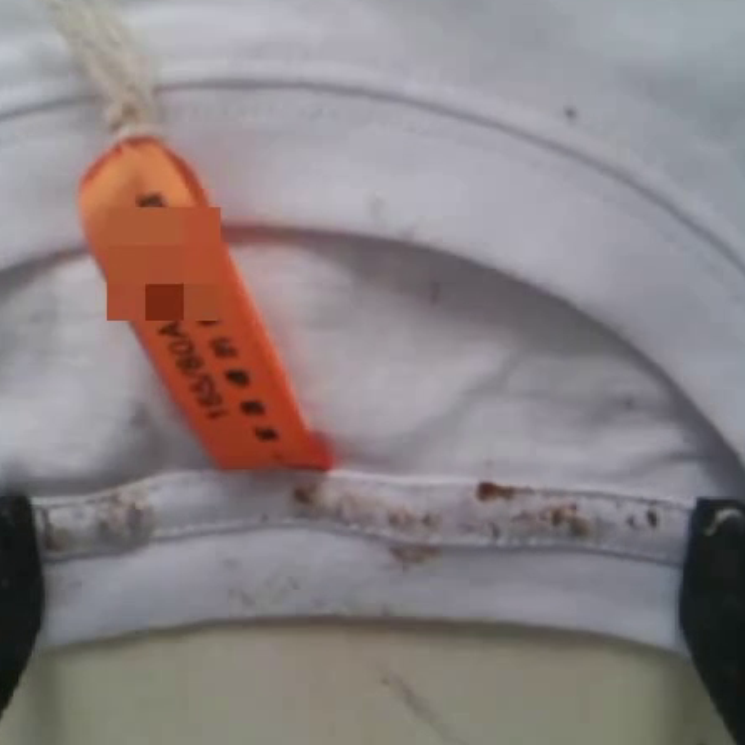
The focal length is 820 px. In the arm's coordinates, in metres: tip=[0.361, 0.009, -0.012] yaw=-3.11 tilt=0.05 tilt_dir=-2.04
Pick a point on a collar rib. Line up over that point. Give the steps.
Collar rib: pixel (380, 527)
Spot straight below the gripper: (370, 557)
Gap right in the image: about 0.001 m
Gap up in the image: about 0.008 m
Image right, in the arm's axes = (cos(yaw), sin(yaw)) = (cos(-3.11), sin(-3.11)) = (-1.000, -0.032)
Image up, in the arm's axes = (-sin(yaw), cos(yaw)) = (0.032, -1.000)
Move = gap right * image right + gap up * image up = 0.001 * (-1.000, -0.032) + 0.008 * (0.032, -1.000) = (-0.001, -0.008) m
New position = tip + move = (0.361, 0.009) + (-0.001, -0.008) = (0.360, 0.001) m
Length of the move = sqrt((-0.001)^2 + (-0.008)^2) = 0.008 m
Lined up already (within 0.02 m)? 0.008 < 0.02, so yes
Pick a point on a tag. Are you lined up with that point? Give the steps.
Tag: pixel (194, 324)
Spot straight below the gripper: (370, 557)
Gap right in the image: about -0.021 m
Gap up in the image: about 0.040 m
Image right, in the arm's axes = (cos(yaw), sin(yaw)) = (cos(-3.11), sin(-3.11)) = (-1.000, -0.032)
Image up, in the arm's axes = (-sin(yaw), cos(yaw)) = (0.032, -1.000)
Move = gap right * image right + gap up * image up = -0.021 * (-1.000, -0.032) + 0.040 * (0.032, -1.000) = (0.022, -0.039) m
New position = tip + move = (0.361, 0.009) + (0.022, -0.039) = (0.383, -0.030) m
Length of the move = sqrt(0.022^2 + (-0.039)^2) = 0.045 m
Lined up (within 0.02 m)? 0.045 >= 0.02, so no
